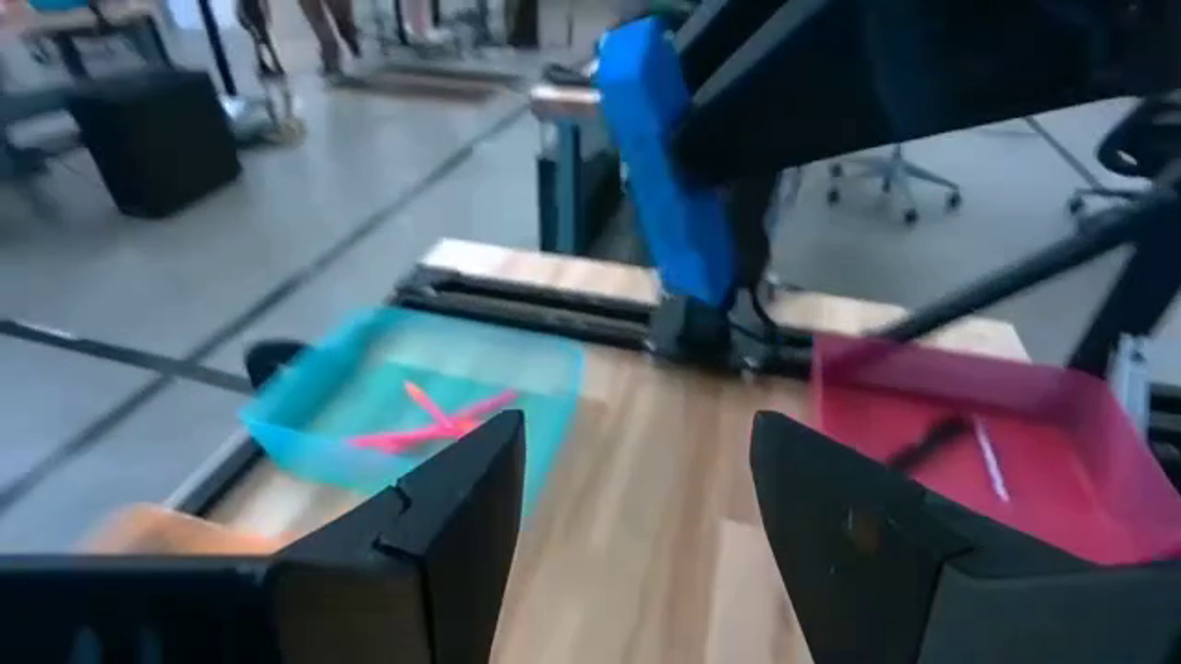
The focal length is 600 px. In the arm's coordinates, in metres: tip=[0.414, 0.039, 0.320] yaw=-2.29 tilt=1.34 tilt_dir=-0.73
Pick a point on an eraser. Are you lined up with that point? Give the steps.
Eraser: pixel (665, 166)
Going straight down, the gripper lands: below the image
Error right in the image ~ 0.003 m
Error up in the image ~ 0.027 m
Image right, in the arm's axes = (cos(yaw), sin(yaw)) = (cos(-2.29), sin(-2.29)) = (-0.659, -0.752)
Image up, in the arm's axes = (-sin(yaw), cos(yaw)) = (0.752, -0.659)
Move = error right * image right + error up * image up = 0.003 * (-0.659, -0.752) + 0.027 * (0.752, -0.659) = (0.018, -0.020) m
New position = tip + move = (0.414, 0.039) + (0.018, -0.020) = (0.432, 0.019) m
Distance to move = sqrt(0.018**2 + (-0.020)**2) = 0.027 m
Lined up (within 0.02 m)? 0.027 >= 0.02, so no
